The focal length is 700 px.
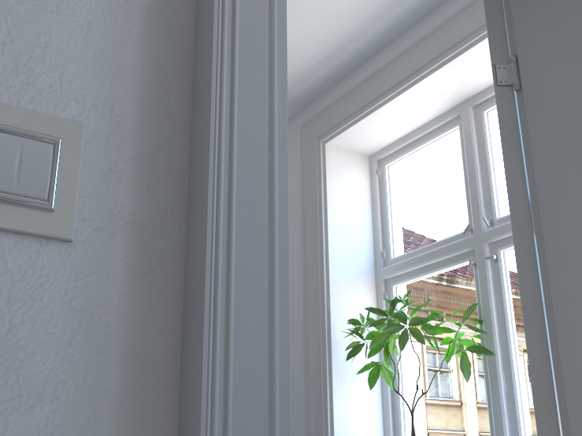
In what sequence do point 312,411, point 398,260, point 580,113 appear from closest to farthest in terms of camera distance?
point 580,113 < point 312,411 < point 398,260

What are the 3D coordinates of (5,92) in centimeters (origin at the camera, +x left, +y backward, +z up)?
(28, -68, 12)

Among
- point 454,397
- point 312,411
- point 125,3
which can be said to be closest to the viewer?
point 125,3

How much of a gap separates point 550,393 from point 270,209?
82 centimetres

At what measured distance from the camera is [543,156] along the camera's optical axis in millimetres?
1429

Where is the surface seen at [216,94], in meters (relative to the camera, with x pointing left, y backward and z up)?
(0.08, -0.76, 0.14)

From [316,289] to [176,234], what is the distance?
2.73 metres

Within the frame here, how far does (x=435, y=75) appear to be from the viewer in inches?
121

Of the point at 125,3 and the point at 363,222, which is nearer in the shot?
the point at 125,3

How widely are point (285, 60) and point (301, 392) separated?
109 inches

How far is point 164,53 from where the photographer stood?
0.80 m

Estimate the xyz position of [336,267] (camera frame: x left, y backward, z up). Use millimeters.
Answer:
(-224, -3457, -243)

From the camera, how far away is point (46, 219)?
2.15 feet

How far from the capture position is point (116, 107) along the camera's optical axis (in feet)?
2.44

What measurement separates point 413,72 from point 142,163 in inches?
100

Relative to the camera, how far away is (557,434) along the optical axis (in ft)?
4.22

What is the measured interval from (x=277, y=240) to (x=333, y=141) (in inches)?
115

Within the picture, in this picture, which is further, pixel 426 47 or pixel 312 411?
pixel 312 411

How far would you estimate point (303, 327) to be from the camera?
136 inches

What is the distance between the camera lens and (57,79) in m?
0.72

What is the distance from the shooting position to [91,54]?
75 centimetres

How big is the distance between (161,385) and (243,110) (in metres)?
0.31
